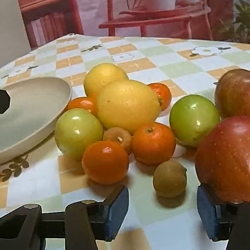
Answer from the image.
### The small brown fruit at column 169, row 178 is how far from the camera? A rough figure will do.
7 in.

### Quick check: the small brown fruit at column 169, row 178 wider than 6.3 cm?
No.

